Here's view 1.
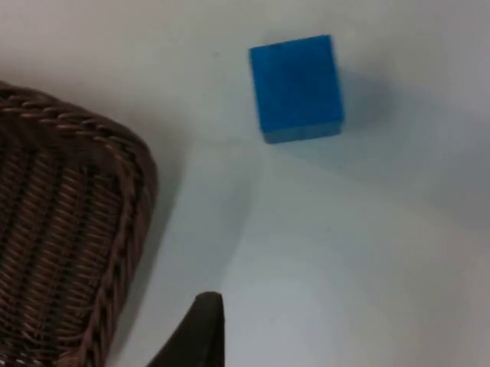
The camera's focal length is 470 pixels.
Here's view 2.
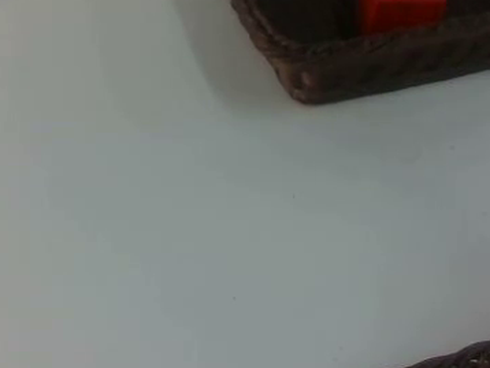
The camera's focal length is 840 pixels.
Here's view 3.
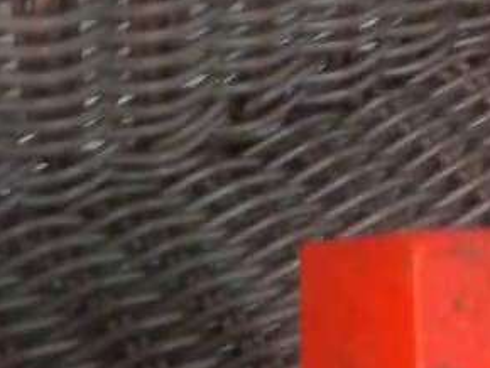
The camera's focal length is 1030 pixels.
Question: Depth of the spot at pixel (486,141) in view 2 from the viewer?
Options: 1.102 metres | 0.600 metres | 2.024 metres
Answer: 0.600 metres

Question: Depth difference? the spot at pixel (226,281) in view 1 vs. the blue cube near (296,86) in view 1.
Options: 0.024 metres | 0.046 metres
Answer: 0.046 metres

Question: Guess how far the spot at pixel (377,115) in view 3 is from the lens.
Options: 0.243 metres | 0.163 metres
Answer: 0.243 metres

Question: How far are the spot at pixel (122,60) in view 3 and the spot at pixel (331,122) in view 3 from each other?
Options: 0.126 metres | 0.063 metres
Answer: 0.063 metres

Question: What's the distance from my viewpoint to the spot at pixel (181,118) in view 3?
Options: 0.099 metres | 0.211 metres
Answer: 0.211 metres

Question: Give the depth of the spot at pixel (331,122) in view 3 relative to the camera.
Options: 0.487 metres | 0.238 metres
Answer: 0.238 metres

